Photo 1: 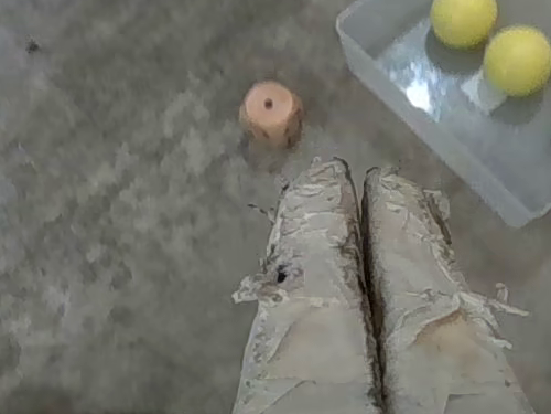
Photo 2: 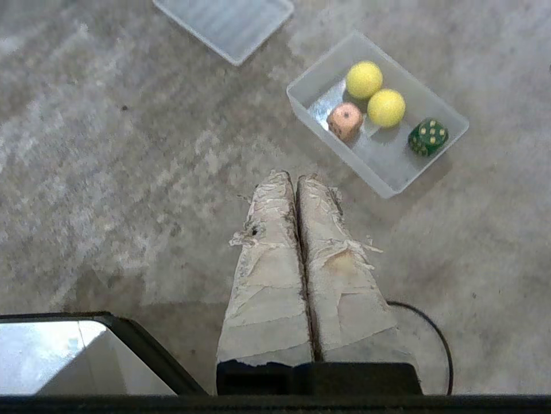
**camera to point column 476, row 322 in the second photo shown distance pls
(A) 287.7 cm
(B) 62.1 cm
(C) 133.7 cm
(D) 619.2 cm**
(B) 62.1 cm

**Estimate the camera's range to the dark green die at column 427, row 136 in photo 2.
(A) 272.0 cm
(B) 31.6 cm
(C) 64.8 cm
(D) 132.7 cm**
(C) 64.8 cm

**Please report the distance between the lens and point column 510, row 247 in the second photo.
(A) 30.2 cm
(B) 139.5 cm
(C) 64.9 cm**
(C) 64.9 cm

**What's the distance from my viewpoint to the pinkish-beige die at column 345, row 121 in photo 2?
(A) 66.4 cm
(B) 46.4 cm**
(A) 66.4 cm

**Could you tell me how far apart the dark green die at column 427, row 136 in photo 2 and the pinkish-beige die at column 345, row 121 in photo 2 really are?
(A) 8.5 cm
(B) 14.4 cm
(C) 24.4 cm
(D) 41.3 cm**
(B) 14.4 cm

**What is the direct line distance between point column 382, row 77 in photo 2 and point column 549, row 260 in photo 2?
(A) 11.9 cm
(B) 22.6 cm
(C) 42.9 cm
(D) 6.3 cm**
(C) 42.9 cm

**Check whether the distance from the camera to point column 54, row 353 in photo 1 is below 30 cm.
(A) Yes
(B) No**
(B) No

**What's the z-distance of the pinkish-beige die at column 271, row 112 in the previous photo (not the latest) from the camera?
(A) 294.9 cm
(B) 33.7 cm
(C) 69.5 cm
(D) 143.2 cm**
(C) 69.5 cm

